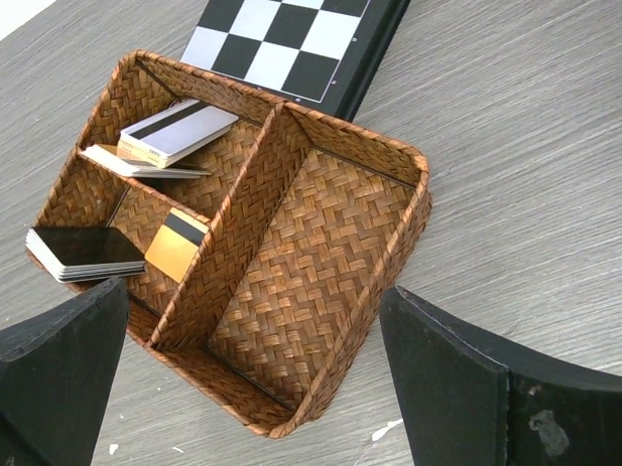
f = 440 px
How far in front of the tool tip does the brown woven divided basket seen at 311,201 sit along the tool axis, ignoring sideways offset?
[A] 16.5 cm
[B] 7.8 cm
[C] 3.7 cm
A
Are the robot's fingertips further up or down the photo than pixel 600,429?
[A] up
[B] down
A
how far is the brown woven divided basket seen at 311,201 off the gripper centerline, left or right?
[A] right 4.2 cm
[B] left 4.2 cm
A
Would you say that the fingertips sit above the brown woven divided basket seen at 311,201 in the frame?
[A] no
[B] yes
A
